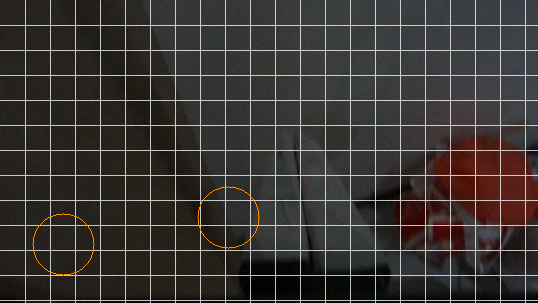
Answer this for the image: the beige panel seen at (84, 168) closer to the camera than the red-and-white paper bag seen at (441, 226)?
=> yes
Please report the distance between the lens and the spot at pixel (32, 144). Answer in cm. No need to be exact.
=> 15 centimetres
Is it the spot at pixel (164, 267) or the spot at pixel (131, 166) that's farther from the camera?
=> the spot at pixel (164, 267)
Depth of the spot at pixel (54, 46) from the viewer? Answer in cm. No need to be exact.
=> 12 centimetres
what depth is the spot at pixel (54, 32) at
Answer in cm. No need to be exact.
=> 11 centimetres
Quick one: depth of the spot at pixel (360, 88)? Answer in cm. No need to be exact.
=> 43 centimetres
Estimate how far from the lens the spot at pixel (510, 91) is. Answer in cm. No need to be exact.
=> 58 centimetres
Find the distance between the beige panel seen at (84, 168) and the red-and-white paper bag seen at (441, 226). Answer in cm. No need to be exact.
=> 66 centimetres
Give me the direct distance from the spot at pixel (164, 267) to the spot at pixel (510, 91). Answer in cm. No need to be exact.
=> 74 centimetres
